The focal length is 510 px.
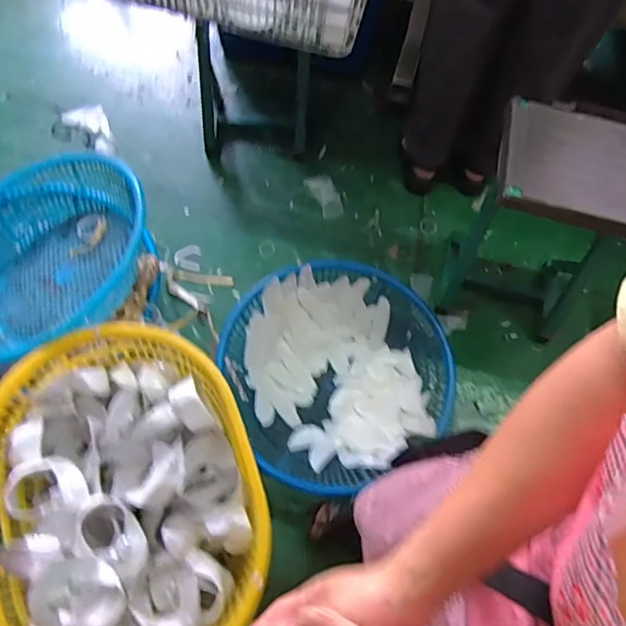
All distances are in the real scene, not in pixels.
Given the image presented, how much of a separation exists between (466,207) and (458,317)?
13.93 inches

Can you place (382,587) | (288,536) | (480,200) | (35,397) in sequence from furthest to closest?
(480,200) → (288,536) → (35,397) → (382,587)

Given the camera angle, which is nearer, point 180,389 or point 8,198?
point 180,389

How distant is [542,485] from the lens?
31.2 cm

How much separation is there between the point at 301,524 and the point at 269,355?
15.55 inches

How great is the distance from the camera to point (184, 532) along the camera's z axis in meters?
0.93

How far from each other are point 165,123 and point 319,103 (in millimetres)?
480

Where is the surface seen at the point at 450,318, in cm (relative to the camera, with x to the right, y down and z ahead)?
(36.2, 1.4, 134.7)

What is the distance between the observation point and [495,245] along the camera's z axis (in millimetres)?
1474

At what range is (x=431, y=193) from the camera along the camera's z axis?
4.902 feet

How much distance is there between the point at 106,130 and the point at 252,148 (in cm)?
44.3

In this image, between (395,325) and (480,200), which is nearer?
(395,325)

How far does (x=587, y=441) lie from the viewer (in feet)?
0.99

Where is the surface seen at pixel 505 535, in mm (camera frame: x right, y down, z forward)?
(121, 139, 321)

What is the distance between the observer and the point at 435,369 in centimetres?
123.7

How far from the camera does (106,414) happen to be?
3.368 feet

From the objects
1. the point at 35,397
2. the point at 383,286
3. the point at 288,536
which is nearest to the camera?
the point at 35,397

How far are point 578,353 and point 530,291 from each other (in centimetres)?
114.3

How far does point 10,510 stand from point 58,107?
1.22m

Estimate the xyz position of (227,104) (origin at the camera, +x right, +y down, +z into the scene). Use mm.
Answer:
(-269, -653, 1602)

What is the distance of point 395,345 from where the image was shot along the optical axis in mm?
1315

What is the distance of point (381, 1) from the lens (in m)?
1.69

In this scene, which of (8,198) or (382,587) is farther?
(8,198)
